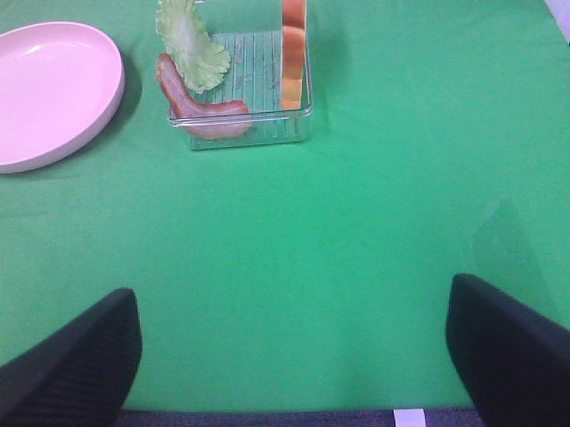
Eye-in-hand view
Input: For this frame, decide whether the end effector is aligned with the bacon to within 0.04 meters. Return a boolean.
Output: false
Input: What's the horizontal offset of the lettuce leaf from the tool tip in this view, in metres? A rough figure will do.
Output: left 0.08
Input: The lettuce leaf relative to the end effector axis, up/down, as seen from the wrist camera, in metres? A rough figure will do.
Output: up 0.04
Input: How far to go forward till I'm level with the bacon, in metres? A rough figure will do.
Output: 0.33
Input: How far forward, along the gripper's axis, is the lettuce leaf from the tips of the jaws, in metres? A rough figure will do.
Output: 0.41
